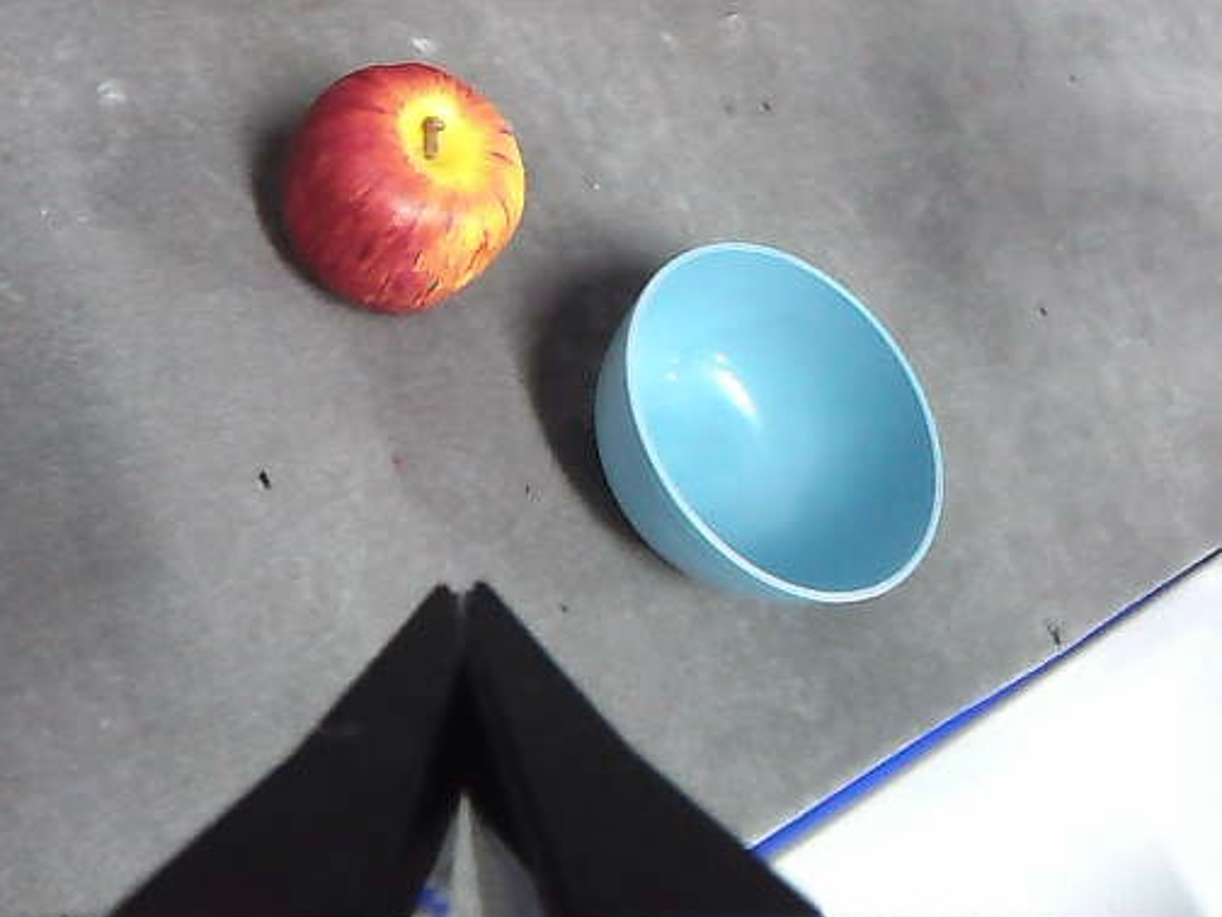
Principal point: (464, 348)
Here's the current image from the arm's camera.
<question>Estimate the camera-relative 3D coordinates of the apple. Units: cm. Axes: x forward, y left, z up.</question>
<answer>(32.0, 1.7, 4.8)</answer>
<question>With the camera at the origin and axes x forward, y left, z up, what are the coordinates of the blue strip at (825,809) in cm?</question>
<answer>(36.3, -11.8, -15.1)</answer>
